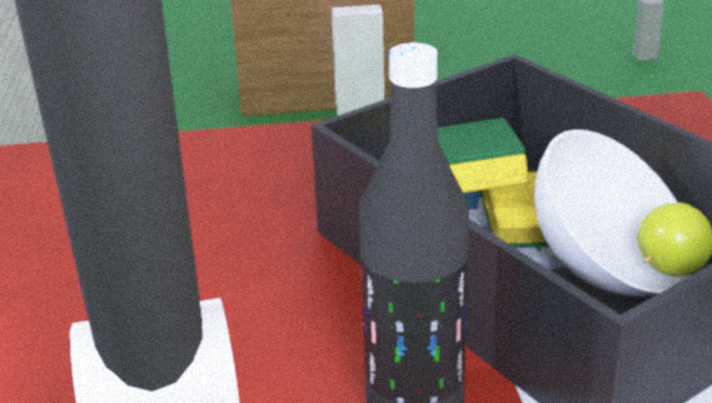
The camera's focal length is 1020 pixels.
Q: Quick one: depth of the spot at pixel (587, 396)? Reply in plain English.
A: Its depth is about 74.6 centimetres.
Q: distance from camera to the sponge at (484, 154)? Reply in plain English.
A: It's about 90.0 centimetres away.
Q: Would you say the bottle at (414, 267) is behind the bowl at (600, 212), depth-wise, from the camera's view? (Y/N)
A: N
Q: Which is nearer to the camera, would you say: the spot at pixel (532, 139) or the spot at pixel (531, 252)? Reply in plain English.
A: The spot at pixel (531, 252) is in front.
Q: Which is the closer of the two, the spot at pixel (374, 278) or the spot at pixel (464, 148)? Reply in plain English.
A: The spot at pixel (374, 278) is in front.
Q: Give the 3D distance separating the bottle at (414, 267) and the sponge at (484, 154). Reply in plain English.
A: About 24.5 centimetres apart.
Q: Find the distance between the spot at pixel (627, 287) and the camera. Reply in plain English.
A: Estimated at 81.4 centimetres.
